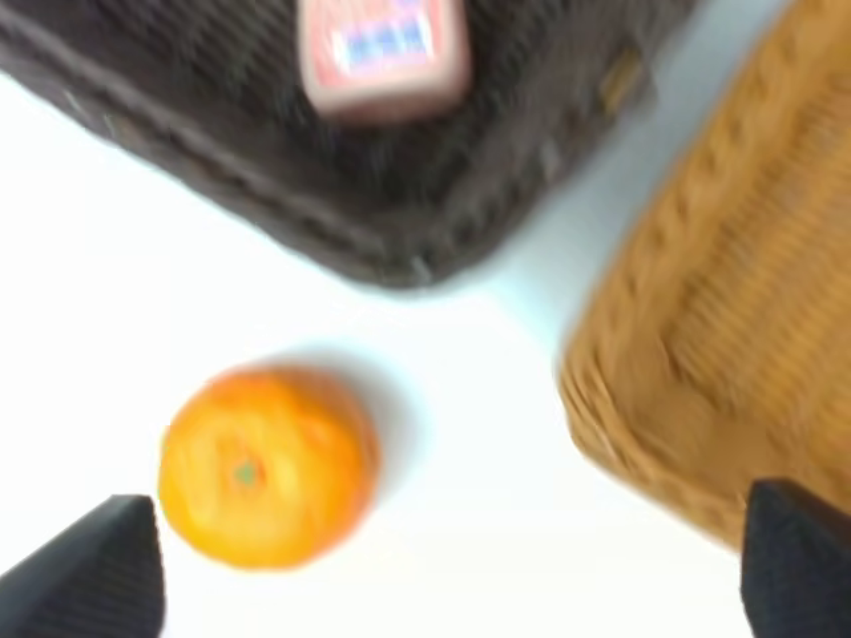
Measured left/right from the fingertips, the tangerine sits 52 mm left.
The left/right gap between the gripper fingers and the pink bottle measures 16 mm left.
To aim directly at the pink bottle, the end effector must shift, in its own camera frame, up.
